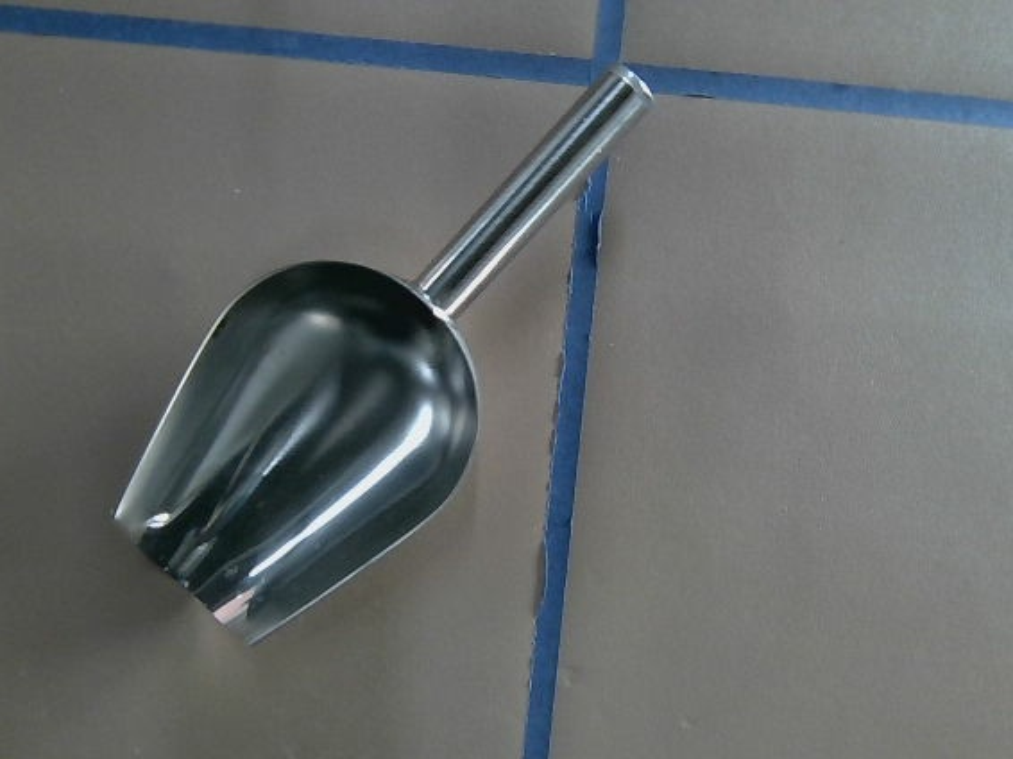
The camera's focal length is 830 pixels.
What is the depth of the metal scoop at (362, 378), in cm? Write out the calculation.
Actual size: about 23.5 cm
Edge pixels: (169, 572), (648, 93)
Apparent size = sqrt((648 - 169)^2 + (572 - 93)^2) = 677 px
Distance = focal length * actual size / apparent size = 830 * 23.5 / 677 = 28.8 cm
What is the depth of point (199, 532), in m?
0.297
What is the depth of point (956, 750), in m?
0.319
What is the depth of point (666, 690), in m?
0.318
